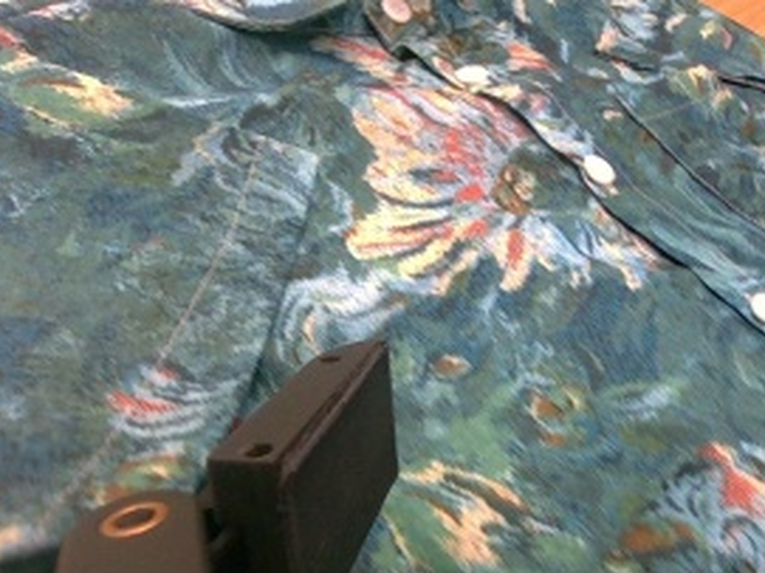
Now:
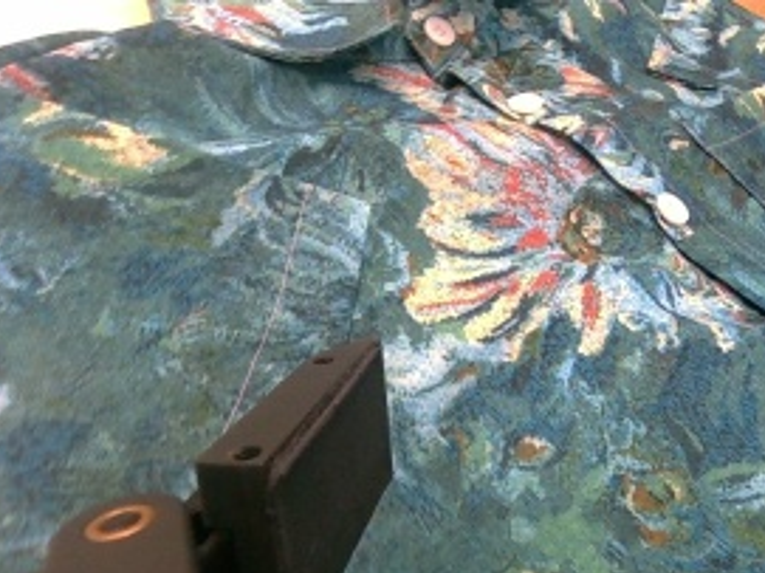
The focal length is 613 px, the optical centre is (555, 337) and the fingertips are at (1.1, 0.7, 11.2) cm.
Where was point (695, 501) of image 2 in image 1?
[592, 411]
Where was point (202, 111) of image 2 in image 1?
[169, 72]
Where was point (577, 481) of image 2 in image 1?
[488, 392]
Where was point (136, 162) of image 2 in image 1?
[104, 109]
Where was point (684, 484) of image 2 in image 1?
[583, 397]
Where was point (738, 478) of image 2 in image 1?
[633, 394]
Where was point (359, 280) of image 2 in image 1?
[305, 221]
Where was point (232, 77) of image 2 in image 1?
[198, 42]
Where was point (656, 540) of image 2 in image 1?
[553, 440]
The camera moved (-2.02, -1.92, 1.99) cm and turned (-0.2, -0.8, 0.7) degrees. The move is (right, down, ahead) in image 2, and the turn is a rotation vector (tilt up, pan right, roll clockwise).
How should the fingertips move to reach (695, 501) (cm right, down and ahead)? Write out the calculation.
Match in image 1: (592, 411)
Lens distortion: small
Corrected for the turn = (592, 411) rotated by (0.2, 0.8, -0.7) degrees = (601, 408)
Parallax in x = 601 - 695 = -94 px
Pixels from centre = 601 - 555 = 46 px
Depth = (focal length * move right - pixels from centre * move ahead) / parallax = (613 * (-2.02) - 46 * 1.99) / (-94) = (-1238.26 - 91.54) / (-94) = -1329.8 / (-94) = 14.1 cm
Right of the camera = (x - centre x) * depth / focal length = (695 - 555) * 14.1 / 613 = 3.2 cm
Down from the camera = (y - centre y) * depth / focal length = (501 - 337) * 14.1 / 613 = 3.8 cm
From the fingertips = (right, down, depth) - fingertips = (3.2, 3.8, 14.1) - (1.1, 0.7, 11.2) = (2.1, 3.1, 2.9) cm
Would the fingertips close on that exact spot? no
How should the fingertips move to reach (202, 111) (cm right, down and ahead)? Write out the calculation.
Match in image 1: (169, 72)
Lens distortion: small
Corrected for the turn = (169, 72) rotated by (0.2, 0.8, -0.7) degrees = (177, 76)
Parallax in y = 76 - 111 = -35 px
Pixels from centre = 76 - 337 = -261 px
Depth = (focal length * move down - pixels from centre * move ahead) / parallax = (613 * (-1.92) - (-261) * 1.99) / (-35) = (-1176.96 - (-519.39)) / (-35) = -657.57 / (-35) = 18.8 cm
Right of the camera = (x - centre x) * depth / focal length = (202 - 555) * 18.8 / 613 = -10.8 cm
Down from the camera = (y - centre y) * depth / focal length = (111 - 337) * 18.8 / 613 = -6.9 cm
From the fingertips = (right, down, depth) - fingertips = (-10.8, -6.9, 18.8) - (1.1, 0.7, 11.2) = (-11.9, -7.6, 7.6) cm
Would the fingertips close on that exact spot? no
